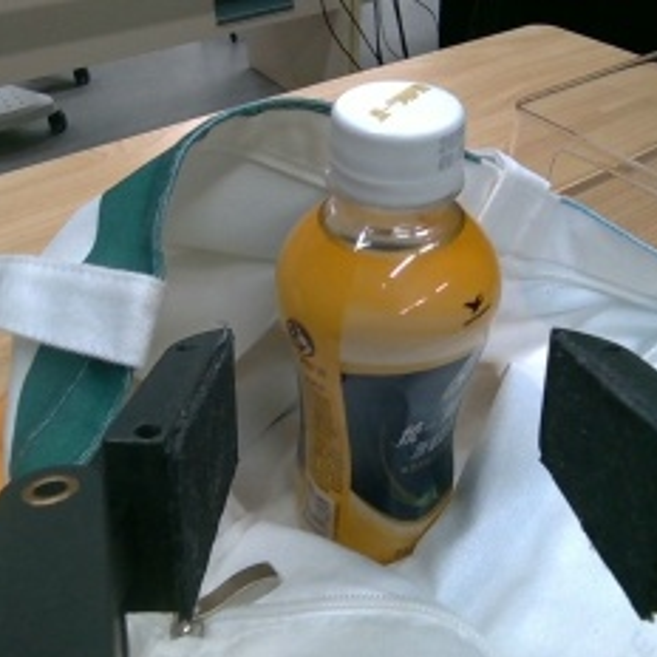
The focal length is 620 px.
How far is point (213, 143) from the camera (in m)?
0.18
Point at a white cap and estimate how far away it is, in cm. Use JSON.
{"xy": [395, 120], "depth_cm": 12.7}
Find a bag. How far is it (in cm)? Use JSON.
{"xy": [499, 604], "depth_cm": 19.0}
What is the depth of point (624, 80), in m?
0.40
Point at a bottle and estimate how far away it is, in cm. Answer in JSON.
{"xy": [386, 267], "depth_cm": 14.2}
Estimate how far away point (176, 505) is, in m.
0.07
